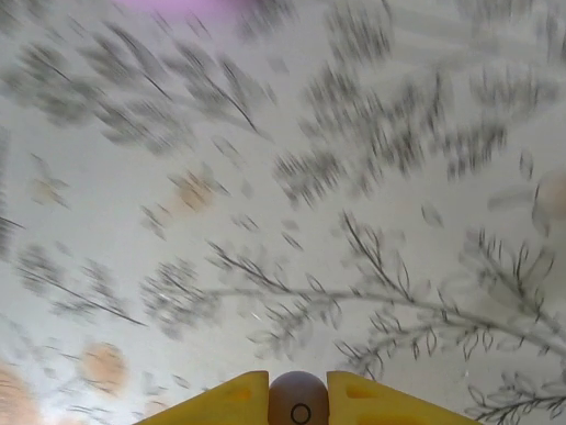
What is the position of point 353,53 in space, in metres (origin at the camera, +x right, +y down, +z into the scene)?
(0.019, -0.041, 0.113)

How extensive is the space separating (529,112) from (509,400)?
0.07 meters

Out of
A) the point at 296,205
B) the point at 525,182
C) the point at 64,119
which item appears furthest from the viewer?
the point at 64,119

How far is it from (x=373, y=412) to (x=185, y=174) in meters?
0.09

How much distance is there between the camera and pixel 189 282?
0.433ft

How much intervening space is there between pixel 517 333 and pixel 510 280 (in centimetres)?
1.3

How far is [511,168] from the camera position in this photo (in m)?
0.10

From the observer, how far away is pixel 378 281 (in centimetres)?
11.0

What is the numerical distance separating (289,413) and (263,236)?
0.05m

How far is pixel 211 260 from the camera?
0.13 metres

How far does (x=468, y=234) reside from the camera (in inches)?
4.03

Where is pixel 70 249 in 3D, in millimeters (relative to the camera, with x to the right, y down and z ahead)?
(-74, 13, 150)

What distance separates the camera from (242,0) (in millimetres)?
121

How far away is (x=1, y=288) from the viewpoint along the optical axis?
0.16 metres

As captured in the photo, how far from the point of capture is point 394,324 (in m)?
0.11

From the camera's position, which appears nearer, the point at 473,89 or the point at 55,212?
the point at 473,89

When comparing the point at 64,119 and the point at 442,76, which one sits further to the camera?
the point at 64,119

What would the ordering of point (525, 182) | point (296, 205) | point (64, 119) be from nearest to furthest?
point (525, 182)
point (296, 205)
point (64, 119)

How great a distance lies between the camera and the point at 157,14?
0.14 m

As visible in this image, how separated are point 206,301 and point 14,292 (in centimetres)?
8.4

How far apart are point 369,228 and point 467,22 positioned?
5.5 cm

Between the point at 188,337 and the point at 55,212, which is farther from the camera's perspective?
the point at 55,212

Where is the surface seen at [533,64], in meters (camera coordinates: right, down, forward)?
(0.057, -0.034, 0.097)
